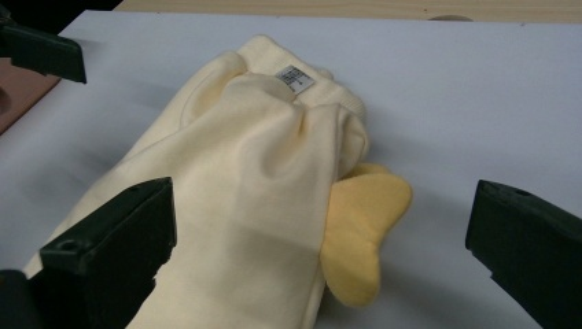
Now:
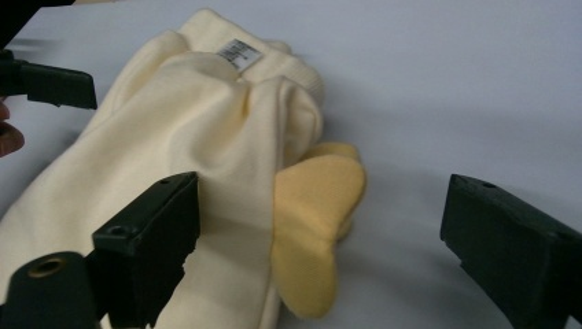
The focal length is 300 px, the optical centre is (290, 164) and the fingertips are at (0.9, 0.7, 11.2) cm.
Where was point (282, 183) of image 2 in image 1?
[338, 193]
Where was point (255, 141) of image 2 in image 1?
[318, 156]
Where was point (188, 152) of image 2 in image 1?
[259, 160]
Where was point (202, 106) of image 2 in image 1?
[268, 122]
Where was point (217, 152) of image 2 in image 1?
[281, 163]
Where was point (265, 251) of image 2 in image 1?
[316, 249]
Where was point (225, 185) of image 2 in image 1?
[287, 190]
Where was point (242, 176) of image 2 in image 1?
[303, 183]
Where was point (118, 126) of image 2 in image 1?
[196, 132]
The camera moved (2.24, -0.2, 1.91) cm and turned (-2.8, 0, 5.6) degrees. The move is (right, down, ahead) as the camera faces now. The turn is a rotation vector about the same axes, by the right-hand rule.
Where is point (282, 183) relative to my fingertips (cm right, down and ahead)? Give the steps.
Same point in image 1: (338, 193)
Lens distortion: small
With the camera's turn undone = (338, 193) rotated by (2.8, 0, -5.6) degrees = (340, 173)
Disparity in x = 340 - 282 = 58 px
Pixels from centre = 340 - 290 = 50 px
Depth = (focal length * move right - pixels from centre * move ahead) / disparity = (300 * 2.24 - 50 * 1.91) / 58 = (672 - 95.5) / 58 = 576.5 / 58 = 9.9 cm
Right of the camera = (x - centre x) * depth / focal length = (282 - 290) * 9.9 / 300 = -0.3 cm
Down from the camera = (y - centre y) * depth / focal length = (183 - 164) * 9.9 / 300 = 0.6 cm
From the fingertips = (right, down, depth) - fingertips = (-0.3, 0.6, 9.9) - (0.9, 0.7, 11.2) = (-1.2, -0.1, -1.3) cm
Would the fingertips close on that exact spot? yes
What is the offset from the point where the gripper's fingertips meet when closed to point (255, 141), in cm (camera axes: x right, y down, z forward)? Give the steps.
Same point in image 1: (318, 156)
Lens distortion: small
With the camera's turn undone = (318, 156) rotated by (2.8, 0, -5.6) degrees = (316, 139)
Disparity in x = 316 - 255 = 61 px
Pixels from centre = 316 - 290 = 26 px
Depth = (focal length * move right - pixels from centre * move ahead) / disparity = (300 * 2.24 - 26 * 1.91) / 61 = (672 - 49.66) / 61 = 622.34 / 61 = 10.2 cm
Right of the camera = (x - centre x) * depth / focal length = (255 - 290) * 10.2 / 300 = -1.2 cm
Down from the camera = (y - centre y) * depth / focal length = (141 - 164) * 10.2 / 300 = -0.8 cm
From the fingertips = (right, down, depth) - fingertips = (-1.2, -0.8, 10.2) - (0.9, 0.7, 11.2) = (-2.1, -1.5, -1.0) cm
Would the fingertips close on that exact spot? maybe
